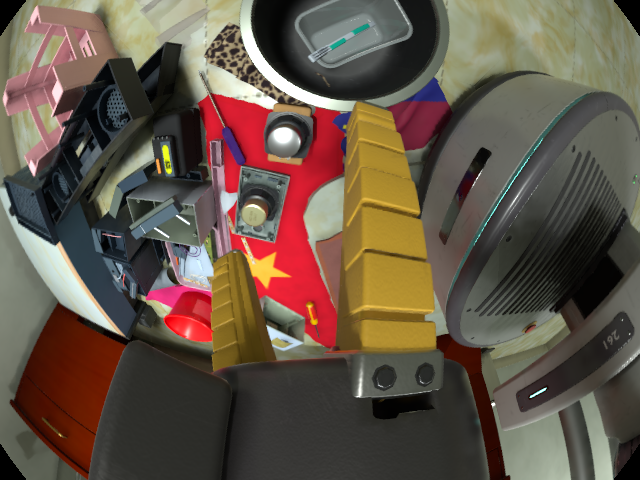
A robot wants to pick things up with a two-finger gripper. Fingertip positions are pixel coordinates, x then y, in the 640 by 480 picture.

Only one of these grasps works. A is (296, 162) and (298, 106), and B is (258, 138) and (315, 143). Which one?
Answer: B

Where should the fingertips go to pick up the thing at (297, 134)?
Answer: [[259, 137], [315, 141]]

